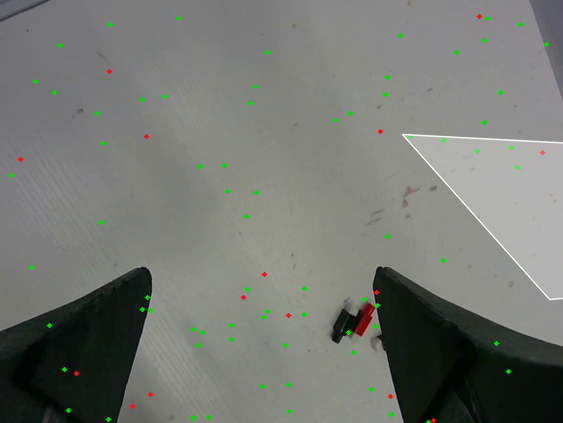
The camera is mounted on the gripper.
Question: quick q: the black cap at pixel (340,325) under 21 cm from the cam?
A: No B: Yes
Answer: A

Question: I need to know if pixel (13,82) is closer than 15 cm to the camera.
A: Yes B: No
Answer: B

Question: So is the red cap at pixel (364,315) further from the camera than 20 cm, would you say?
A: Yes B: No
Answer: A

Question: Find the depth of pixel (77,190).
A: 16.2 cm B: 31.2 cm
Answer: B

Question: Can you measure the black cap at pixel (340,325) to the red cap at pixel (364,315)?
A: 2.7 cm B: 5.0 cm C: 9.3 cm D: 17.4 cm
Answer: A

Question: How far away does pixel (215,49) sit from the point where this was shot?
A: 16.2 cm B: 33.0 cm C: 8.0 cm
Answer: B

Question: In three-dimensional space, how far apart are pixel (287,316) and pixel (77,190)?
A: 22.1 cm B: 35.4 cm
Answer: A

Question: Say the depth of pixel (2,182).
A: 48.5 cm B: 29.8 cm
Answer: B

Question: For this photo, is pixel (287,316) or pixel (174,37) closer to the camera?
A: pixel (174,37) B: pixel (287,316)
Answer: A

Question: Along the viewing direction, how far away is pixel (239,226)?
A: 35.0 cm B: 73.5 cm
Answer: A

